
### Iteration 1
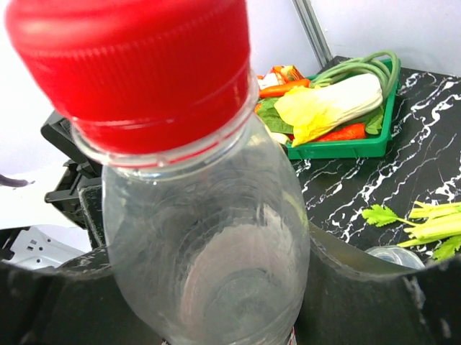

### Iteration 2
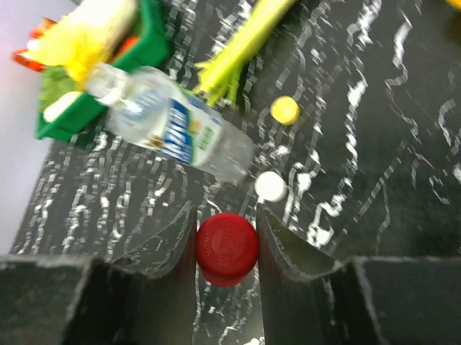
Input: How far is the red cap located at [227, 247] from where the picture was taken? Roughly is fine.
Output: 5 in
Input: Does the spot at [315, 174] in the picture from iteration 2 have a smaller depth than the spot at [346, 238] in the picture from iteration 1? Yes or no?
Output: yes
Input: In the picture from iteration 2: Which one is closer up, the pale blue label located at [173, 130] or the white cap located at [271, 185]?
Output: the pale blue label
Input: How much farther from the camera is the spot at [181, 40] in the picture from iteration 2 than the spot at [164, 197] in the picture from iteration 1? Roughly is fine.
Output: 18 in
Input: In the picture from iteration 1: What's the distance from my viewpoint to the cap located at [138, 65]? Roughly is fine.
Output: 2 in
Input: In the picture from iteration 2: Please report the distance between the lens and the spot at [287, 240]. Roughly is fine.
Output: 4 in
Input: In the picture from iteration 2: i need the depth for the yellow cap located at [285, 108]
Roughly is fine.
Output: 13 in
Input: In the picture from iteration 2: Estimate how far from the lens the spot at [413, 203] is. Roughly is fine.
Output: 10 in
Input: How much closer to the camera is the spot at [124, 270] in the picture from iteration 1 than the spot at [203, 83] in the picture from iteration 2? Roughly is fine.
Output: 13 in
